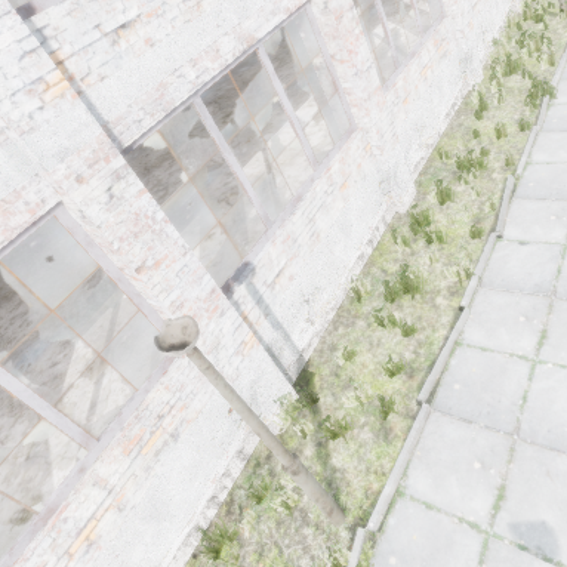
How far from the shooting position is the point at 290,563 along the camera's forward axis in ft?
18.2

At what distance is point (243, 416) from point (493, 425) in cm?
303

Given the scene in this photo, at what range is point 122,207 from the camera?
447 centimetres

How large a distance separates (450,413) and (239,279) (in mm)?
3040

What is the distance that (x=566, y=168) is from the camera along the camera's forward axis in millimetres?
7561

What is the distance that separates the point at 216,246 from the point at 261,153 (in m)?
2.99

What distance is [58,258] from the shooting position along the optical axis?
35.2 feet

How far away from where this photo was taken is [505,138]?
881cm

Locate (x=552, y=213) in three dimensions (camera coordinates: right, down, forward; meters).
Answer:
(4.24, -1.11, 7.05)

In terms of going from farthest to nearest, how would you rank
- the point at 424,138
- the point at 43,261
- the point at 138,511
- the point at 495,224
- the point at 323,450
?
the point at 43,261
the point at 424,138
the point at 495,224
the point at 323,450
the point at 138,511

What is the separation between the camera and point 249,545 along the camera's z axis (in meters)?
5.90

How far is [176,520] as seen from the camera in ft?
19.3

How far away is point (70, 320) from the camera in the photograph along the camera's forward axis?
28.4 ft

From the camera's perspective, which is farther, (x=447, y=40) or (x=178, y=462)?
(x=447, y=40)

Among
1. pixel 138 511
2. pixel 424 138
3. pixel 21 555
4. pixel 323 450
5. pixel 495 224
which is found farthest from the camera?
pixel 424 138

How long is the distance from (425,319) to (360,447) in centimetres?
200

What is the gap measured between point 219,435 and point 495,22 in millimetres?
12165

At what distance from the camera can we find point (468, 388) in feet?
19.3

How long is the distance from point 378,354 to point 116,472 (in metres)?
3.51

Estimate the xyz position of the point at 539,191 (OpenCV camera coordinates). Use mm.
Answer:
(4294, -1551, 7479)

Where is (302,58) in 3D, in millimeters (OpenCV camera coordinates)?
(606, -6978, 13757)

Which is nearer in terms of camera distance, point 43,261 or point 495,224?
point 495,224

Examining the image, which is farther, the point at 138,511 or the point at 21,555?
the point at 138,511
